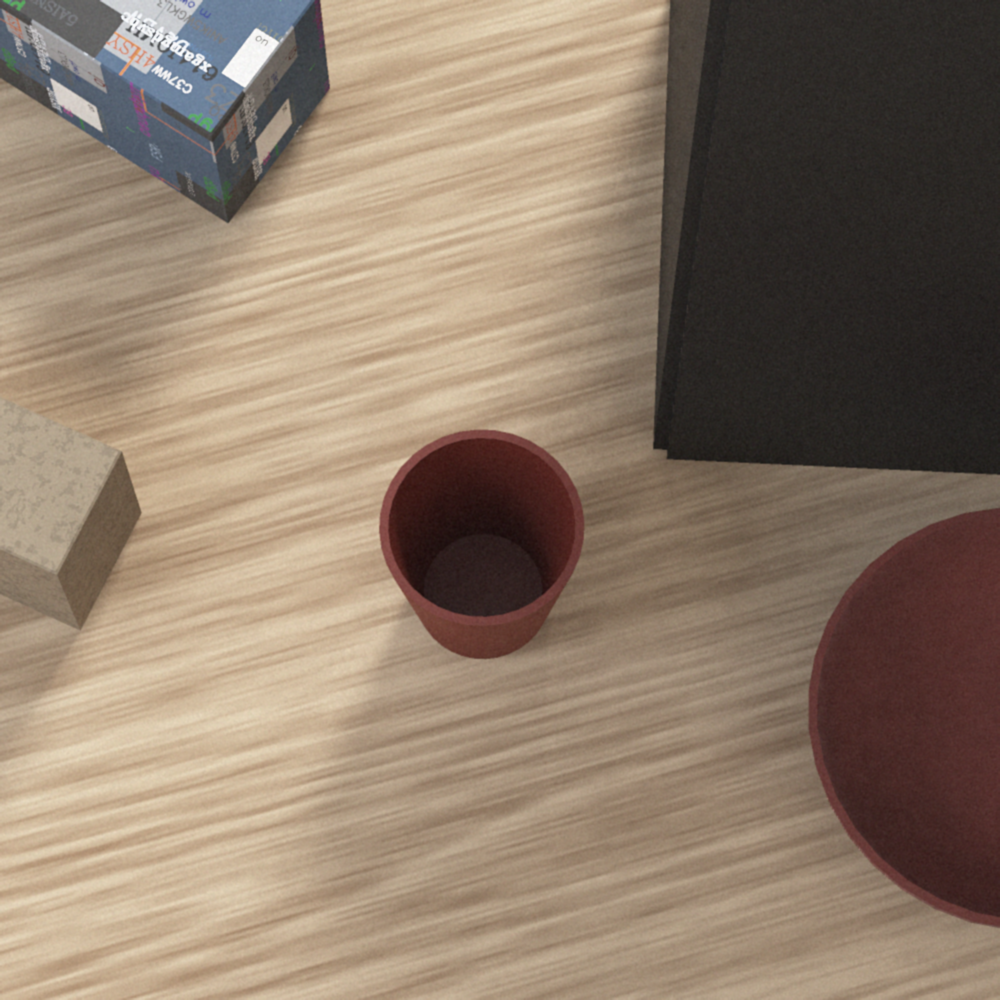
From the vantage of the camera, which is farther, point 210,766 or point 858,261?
point 210,766

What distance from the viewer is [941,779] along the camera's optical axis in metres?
1.22

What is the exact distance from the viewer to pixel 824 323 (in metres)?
1.12

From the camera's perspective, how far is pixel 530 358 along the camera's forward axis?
1.26m

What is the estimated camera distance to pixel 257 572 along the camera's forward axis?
1241 mm

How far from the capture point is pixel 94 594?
1231 mm

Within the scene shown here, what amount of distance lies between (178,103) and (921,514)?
0.965ft

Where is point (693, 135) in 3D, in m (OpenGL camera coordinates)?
(0.054, 0.101, -0.991)

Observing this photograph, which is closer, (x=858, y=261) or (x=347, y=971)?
(x=858, y=261)

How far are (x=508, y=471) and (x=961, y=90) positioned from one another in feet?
0.96

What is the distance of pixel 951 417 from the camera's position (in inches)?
47.09

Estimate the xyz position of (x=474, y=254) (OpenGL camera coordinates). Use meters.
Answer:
(-0.009, 0.088, -1.277)

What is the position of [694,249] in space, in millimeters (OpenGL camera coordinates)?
(58, 75, -1072)

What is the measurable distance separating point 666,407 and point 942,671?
132 mm

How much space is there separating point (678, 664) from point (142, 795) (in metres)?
0.19

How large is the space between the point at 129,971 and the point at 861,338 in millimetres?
325

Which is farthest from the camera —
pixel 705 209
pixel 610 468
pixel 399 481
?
pixel 610 468

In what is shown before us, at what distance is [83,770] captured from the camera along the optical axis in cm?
122.0

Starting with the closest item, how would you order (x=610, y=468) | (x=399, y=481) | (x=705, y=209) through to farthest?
1. (x=705, y=209)
2. (x=399, y=481)
3. (x=610, y=468)

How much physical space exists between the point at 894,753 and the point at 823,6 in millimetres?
383

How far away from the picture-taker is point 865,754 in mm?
1209

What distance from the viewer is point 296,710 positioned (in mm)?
1226
